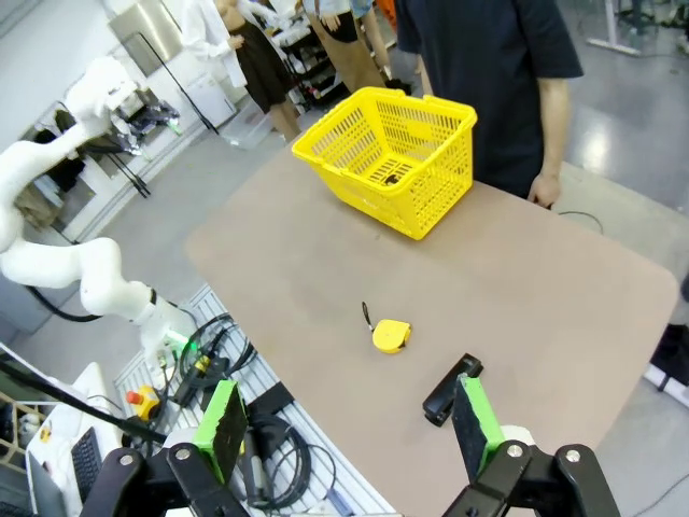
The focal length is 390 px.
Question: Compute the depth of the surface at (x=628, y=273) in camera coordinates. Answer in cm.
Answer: ~55.5 centimeters

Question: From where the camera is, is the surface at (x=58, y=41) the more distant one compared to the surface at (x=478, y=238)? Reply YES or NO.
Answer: YES

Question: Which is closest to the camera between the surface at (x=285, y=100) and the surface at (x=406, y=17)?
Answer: The surface at (x=406, y=17)

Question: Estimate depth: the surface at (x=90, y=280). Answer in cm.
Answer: ~82.3 centimeters

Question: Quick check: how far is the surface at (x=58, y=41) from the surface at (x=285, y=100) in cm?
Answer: ~301.6 centimeters

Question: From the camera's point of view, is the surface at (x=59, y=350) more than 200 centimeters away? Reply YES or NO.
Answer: YES

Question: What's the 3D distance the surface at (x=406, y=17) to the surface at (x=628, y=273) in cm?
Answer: ~78.3 centimeters

